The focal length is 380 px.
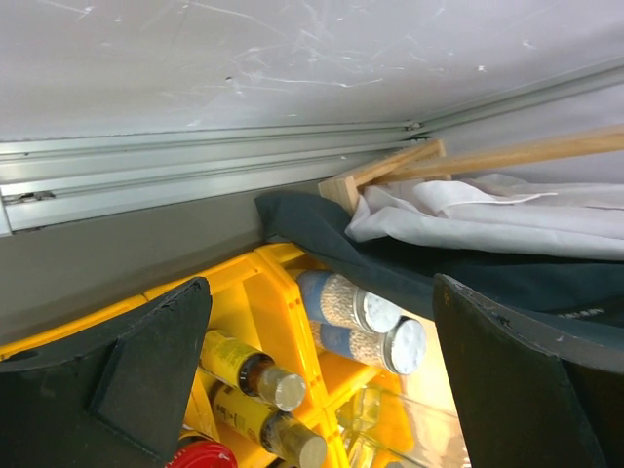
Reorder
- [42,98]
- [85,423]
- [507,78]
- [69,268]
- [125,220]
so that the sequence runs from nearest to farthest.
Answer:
[85,423]
[42,98]
[69,268]
[125,220]
[507,78]

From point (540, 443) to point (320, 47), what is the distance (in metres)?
0.270

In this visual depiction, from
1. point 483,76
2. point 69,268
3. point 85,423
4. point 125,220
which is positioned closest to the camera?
point 85,423

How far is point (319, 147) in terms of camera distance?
0.573 m

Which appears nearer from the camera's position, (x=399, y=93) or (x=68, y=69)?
(x=68, y=69)

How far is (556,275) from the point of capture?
0.277m

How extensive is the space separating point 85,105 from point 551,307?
1.246 feet

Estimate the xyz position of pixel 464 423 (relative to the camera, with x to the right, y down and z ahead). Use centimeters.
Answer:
(4.4, 5.7, 11.4)

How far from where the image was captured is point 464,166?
448 mm

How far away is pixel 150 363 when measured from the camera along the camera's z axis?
0.099 m

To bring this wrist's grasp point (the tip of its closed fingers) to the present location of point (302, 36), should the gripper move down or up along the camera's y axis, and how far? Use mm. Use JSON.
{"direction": "up", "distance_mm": 149}

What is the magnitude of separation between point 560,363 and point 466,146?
675 mm

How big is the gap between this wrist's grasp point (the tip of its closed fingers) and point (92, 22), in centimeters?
17.0

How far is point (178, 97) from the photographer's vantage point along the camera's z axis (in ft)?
1.069

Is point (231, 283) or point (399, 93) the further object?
point (399, 93)

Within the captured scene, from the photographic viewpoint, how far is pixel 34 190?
12.97 inches

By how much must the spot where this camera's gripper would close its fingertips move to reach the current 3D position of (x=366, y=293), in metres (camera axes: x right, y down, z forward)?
(0.043, 0.034, 0.194)

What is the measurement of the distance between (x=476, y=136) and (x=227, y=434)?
0.592 metres

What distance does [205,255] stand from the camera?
0.407 metres

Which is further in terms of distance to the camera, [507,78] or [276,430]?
[507,78]

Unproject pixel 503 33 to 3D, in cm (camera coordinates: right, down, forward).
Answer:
(15.5, -16.7, 31.3)

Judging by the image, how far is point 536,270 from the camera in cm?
29.2

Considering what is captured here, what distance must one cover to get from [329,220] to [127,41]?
263mm

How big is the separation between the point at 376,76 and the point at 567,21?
0.162 metres

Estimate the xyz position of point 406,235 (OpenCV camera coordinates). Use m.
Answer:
(0.088, 0.001, 0.378)

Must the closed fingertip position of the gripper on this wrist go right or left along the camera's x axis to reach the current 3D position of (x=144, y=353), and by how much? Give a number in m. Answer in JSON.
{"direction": "left", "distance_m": 0.045}

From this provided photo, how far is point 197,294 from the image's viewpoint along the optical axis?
0.444 feet
